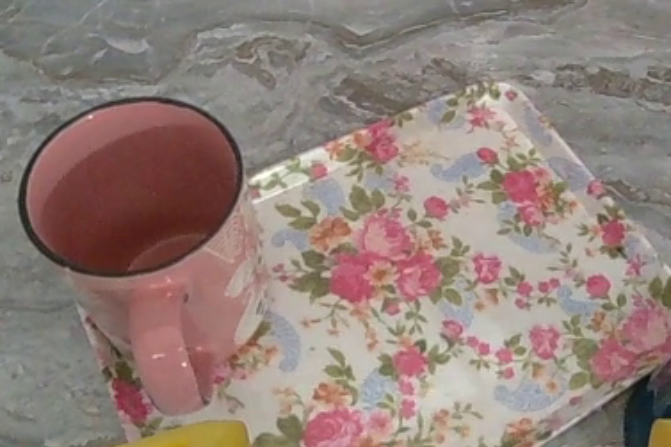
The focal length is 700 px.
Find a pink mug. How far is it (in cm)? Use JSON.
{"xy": [148, 232], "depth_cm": 35.8}
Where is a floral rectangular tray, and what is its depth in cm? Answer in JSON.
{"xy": [451, 285], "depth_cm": 39.9}
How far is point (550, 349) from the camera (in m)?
0.385
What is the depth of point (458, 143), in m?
0.456
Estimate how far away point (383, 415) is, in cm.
35.6
